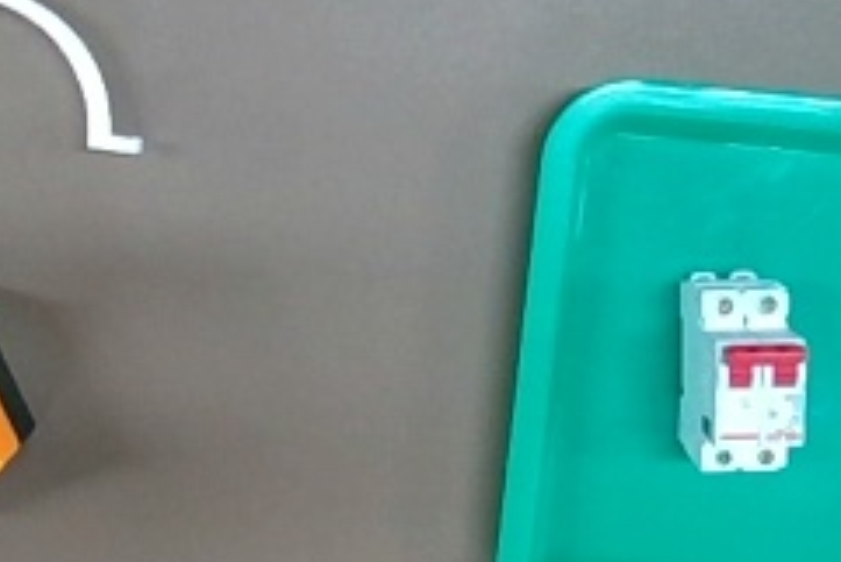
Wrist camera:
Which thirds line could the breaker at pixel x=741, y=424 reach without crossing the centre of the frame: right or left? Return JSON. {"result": "right"}
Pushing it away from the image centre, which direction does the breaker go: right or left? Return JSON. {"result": "right"}
